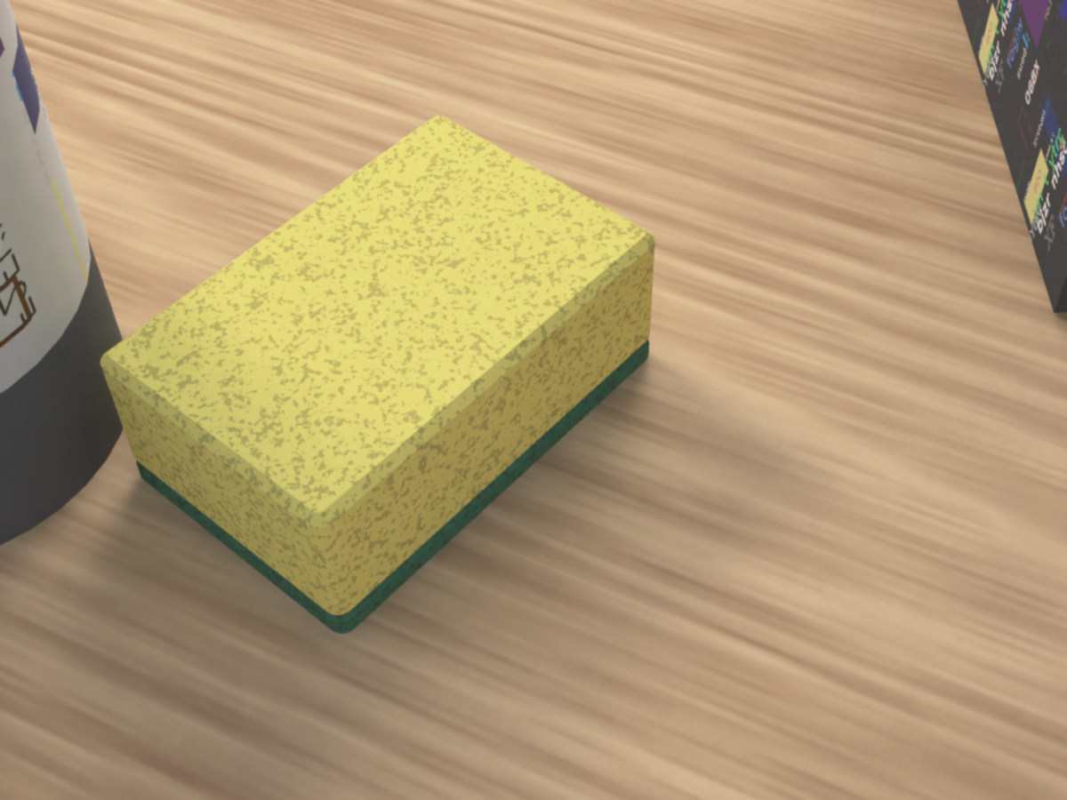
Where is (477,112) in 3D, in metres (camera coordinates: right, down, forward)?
(-0.015, -0.078, 0.410)

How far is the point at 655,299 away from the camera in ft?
1.192

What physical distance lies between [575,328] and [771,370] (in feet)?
0.191

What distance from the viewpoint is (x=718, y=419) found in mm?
339

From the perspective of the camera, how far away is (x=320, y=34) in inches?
17.12

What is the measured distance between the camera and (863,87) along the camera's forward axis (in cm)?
41.4

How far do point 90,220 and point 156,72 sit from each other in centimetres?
6.1

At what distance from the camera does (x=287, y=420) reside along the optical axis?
0.950 ft

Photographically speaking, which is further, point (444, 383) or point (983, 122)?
point (983, 122)

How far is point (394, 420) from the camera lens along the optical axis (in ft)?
0.948

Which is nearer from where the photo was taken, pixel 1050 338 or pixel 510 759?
pixel 510 759

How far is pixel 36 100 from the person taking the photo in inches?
11.33

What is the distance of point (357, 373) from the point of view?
0.975 feet

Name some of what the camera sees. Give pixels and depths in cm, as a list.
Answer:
- sponge [385, 365]: 29.8 cm

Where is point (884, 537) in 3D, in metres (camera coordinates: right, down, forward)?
(0.074, 0.029, 0.317)

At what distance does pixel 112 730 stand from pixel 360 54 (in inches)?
8.43

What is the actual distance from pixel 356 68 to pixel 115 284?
99 millimetres

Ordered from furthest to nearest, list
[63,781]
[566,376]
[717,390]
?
[717,390], [566,376], [63,781]
